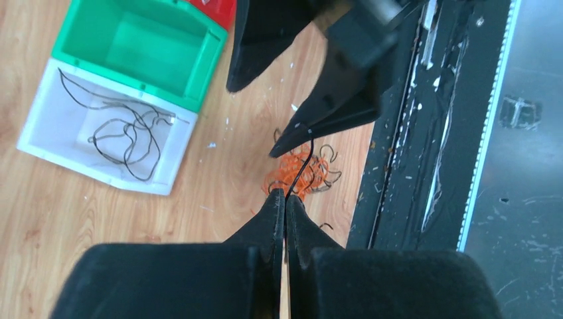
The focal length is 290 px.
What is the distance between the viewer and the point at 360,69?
0.104 metres

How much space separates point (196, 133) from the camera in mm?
425

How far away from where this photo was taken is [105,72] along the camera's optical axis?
34.7 centimetres

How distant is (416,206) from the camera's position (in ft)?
1.366

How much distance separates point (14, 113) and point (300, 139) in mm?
491

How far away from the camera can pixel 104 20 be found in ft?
1.298

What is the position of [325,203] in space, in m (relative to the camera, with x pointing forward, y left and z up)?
(0.420, -0.057, -0.060)

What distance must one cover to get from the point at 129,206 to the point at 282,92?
0.285 meters

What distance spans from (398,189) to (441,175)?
0.065 metres

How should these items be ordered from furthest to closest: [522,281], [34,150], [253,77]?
[522,281] > [34,150] > [253,77]

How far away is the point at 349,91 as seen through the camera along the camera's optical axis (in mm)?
126

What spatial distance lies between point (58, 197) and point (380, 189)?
0.485 metres

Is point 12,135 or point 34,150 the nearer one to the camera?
point 34,150

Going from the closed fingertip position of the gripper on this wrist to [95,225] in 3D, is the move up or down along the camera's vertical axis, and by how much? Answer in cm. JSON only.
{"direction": "down", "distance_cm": 7.6}

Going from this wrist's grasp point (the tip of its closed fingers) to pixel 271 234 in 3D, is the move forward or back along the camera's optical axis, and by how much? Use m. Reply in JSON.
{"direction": "back", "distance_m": 0.060}

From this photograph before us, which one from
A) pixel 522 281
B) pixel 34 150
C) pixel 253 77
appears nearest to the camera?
pixel 253 77

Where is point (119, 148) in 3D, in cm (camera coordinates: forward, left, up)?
(42.3, 24.9, 2.1)

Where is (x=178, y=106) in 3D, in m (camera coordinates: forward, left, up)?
(0.374, 0.141, 0.073)

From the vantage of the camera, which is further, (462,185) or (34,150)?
(462,185)

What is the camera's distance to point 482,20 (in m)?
0.414

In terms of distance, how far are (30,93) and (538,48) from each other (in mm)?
759

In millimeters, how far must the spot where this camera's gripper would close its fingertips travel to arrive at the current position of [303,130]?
44

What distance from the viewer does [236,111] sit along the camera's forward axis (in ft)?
1.392

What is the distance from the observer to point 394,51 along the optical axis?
0.346ft

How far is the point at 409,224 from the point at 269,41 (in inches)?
13.34

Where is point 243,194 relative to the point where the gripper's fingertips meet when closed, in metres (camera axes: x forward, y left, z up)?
(0.274, 0.063, -0.028)
